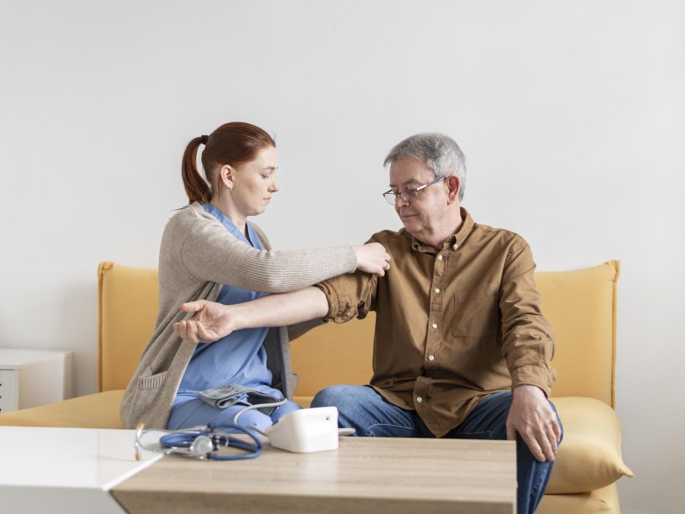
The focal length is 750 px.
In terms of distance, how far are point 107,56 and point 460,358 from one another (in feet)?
6.57

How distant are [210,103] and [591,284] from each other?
62.2 inches

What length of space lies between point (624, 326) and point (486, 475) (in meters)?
1.71

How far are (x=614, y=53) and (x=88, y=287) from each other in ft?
7.24

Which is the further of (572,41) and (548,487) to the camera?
(572,41)

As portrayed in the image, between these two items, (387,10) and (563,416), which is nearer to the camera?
(563,416)

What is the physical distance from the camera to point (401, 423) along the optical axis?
1.87 meters

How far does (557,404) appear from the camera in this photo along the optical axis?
2.32 m

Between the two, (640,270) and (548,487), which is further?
(640,270)

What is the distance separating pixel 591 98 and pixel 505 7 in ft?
1.48

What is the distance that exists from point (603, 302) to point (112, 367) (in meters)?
1.74

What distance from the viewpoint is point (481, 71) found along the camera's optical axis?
2.75 metres

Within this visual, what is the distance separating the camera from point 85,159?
10.0ft

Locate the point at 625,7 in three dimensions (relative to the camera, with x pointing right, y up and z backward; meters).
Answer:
(0.99, 0.87, -2.65)

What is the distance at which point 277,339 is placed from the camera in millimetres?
1997

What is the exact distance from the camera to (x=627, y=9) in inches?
104

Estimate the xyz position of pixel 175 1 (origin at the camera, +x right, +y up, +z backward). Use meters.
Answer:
(-0.67, 1.02, -2.99)

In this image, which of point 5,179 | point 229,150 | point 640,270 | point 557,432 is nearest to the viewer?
point 557,432

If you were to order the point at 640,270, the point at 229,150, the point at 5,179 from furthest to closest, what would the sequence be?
1. the point at 5,179
2. the point at 640,270
3. the point at 229,150

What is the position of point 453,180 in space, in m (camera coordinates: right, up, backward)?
(0.30, 0.20, -2.02)

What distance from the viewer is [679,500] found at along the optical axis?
8.65ft

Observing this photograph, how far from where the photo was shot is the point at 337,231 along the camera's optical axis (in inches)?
112

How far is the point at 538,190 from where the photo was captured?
2708mm
